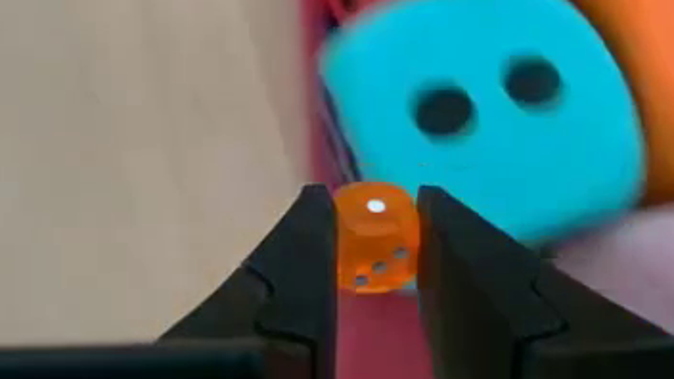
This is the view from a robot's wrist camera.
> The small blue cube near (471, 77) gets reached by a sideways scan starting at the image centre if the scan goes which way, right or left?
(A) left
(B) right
B
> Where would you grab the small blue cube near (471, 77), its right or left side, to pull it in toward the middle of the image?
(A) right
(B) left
B
